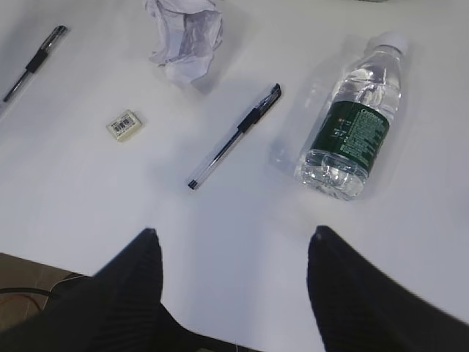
Is the end effector's horizontal position to the left of the white waste paper at pixel (187,23)? True or false?
Answer: false
Consider the pen at pixel (253,117). Is the bottle at pixel (335,168) to its right or its left in the image?
Answer: right
Does a 100 mm forward stroke of the gripper carry the fingertips past the white waste paper at pixel (187,23)? True or false?
Answer: false
